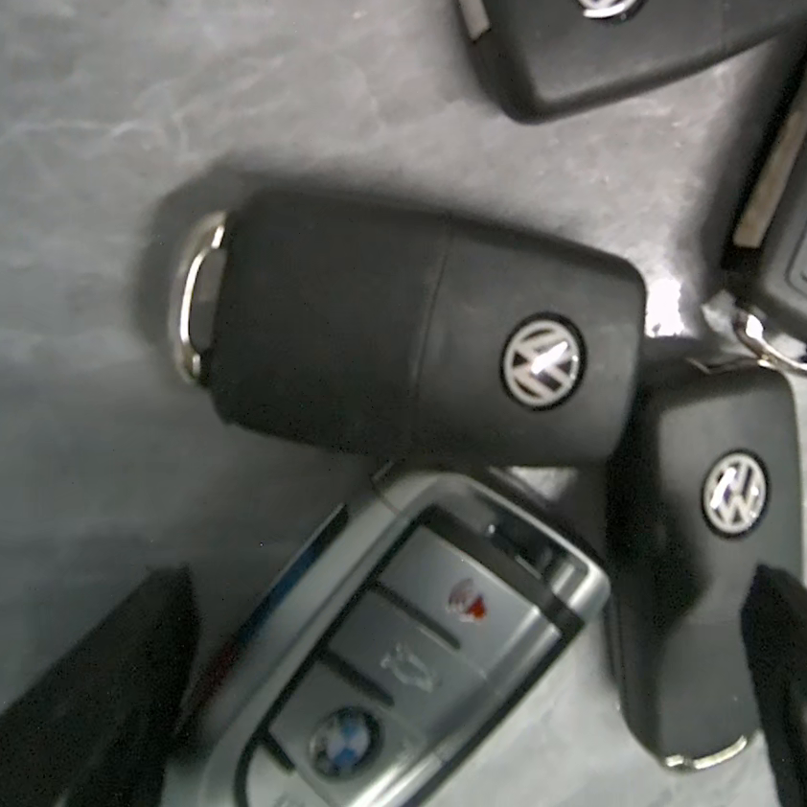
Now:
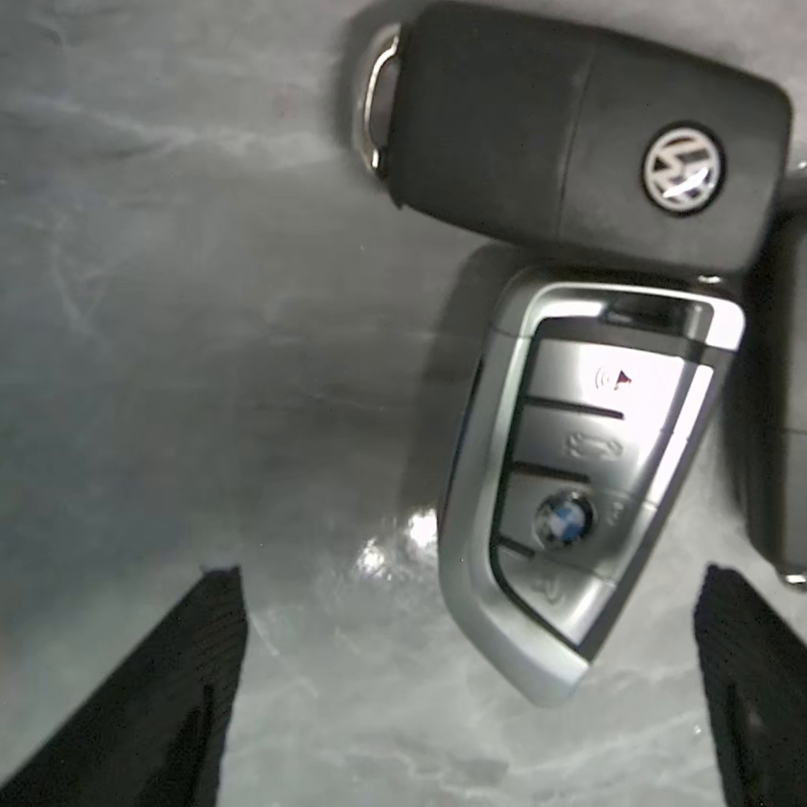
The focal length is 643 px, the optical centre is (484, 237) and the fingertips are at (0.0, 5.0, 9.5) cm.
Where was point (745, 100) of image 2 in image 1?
[601, 285]
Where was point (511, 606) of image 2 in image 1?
out of view
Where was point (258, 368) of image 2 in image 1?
[48, 618]
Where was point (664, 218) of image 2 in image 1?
[525, 414]
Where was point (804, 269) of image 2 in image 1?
[667, 449]
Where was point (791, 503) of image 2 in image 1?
[666, 690]
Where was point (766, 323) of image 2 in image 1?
[633, 503]
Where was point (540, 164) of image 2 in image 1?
[390, 370]
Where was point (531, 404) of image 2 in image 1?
[381, 595]
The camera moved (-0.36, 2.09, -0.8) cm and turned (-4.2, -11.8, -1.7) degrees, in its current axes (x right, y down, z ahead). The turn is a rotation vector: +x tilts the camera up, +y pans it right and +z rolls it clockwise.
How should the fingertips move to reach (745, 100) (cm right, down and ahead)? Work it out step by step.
In image 1: (601, 285)
Lens distortion: small
Corrected for the turn = (601, 285) rotated by (4.2, 11.8, 1.7) degrees = (744, 245)
Shift in y = 245 - 100 = 145 px
Pixels from centre = 245 - 237 = 8 px
Depth = (focal length × move down - pixels from centre × move ahead) / shift = (643 × 2.09 - 8 × (-0.8)) / 145 = (1343.87 - (-6.4)) / 145 = 1350.27 / 145 = 9.3 cm
Right of the camera = (x - centre x) × depth / focal length = (745 - 484) × 9.3 / 643 = 3.8 cm
Down from the camera = (y - centre y) × depth / focal length = (100 - 237) × 9.3 / 643 = -2.0 cm
From the fingertips = (right, down, depth) - fingertips = (3.8, -2.0, 9.3) - (0.0, 5.0, 9.5) = (3.8, -7.0, -0.2) cm
Between the fingers? no
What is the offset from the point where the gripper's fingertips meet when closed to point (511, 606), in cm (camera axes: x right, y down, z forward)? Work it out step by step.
In image 1: out of view, so can't triangulate
Depth by eye ≈ 10.7 cm
Right of the camera ≈ 0.5 cm
Down from the camera ≈ 5.7 cm
From the fingertips = (right, down, depth) - fingertips = (0.5, 5.7, 10.7) - (0.0, 5.0, 9.5) = (0.5, 0.7, 1.2) cm
Between the fingers? maybe
